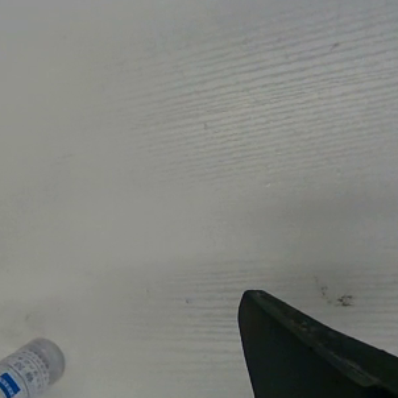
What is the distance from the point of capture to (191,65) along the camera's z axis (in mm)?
293

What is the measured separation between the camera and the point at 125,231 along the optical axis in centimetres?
30.8

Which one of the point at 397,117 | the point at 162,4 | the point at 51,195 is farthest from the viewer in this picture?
the point at 51,195

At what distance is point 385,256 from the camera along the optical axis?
0.914 feet

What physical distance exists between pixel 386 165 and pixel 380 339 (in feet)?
0.29

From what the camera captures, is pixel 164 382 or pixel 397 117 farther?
pixel 164 382

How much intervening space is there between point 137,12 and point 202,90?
0.192 ft

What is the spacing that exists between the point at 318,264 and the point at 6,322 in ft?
0.67

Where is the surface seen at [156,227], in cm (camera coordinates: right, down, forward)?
(-2.5, 1.7, 30.4)

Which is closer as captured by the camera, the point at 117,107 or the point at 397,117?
the point at 397,117

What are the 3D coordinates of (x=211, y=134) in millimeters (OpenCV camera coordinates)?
(6, -35, 293)

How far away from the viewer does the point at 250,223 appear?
292 millimetres

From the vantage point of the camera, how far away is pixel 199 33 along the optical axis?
0.954ft

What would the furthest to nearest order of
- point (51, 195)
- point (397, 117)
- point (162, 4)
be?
point (51, 195), point (162, 4), point (397, 117)

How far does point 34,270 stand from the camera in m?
0.32

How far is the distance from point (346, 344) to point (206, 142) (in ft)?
0.66

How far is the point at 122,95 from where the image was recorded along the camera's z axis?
0.994 ft

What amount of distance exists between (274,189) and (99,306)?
0.13 meters

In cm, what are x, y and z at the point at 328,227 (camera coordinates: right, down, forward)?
(6.6, 1.5, 28.3)

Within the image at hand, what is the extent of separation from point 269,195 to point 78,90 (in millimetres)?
128

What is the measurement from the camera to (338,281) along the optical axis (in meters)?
0.28

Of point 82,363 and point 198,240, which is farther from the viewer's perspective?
point 82,363

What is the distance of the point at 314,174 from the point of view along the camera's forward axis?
0.28m
